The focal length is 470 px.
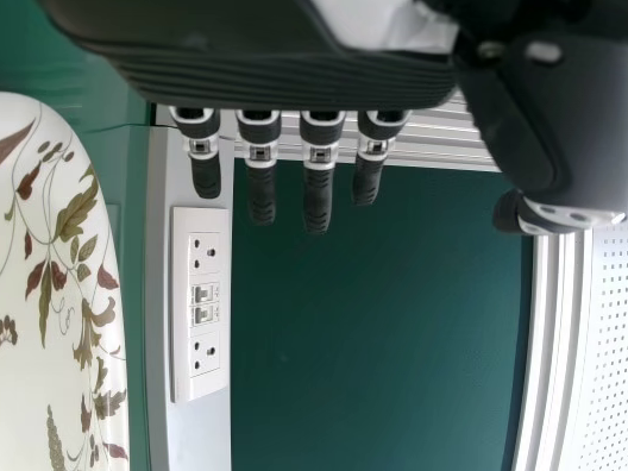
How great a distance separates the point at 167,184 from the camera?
37.7cm

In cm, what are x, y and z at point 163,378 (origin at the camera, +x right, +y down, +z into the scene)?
(-12.8, 12.5, 37.8)

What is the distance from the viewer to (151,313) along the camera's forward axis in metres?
0.38

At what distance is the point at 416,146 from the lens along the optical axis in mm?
485

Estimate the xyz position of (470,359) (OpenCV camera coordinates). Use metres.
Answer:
(0.186, 0.150, 0.527)

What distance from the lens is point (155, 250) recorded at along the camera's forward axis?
379mm

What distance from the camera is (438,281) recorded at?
0.52 metres

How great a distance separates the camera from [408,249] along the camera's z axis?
51.1 cm

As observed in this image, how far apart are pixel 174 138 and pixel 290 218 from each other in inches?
6.14

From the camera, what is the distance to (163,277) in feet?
1.24

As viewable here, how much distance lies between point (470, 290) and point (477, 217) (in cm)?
8.6

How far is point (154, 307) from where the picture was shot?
0.38 meters

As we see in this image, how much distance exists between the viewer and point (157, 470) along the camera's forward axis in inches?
14.85

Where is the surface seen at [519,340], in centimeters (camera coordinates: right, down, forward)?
(25.3, 13.2, 53.5)
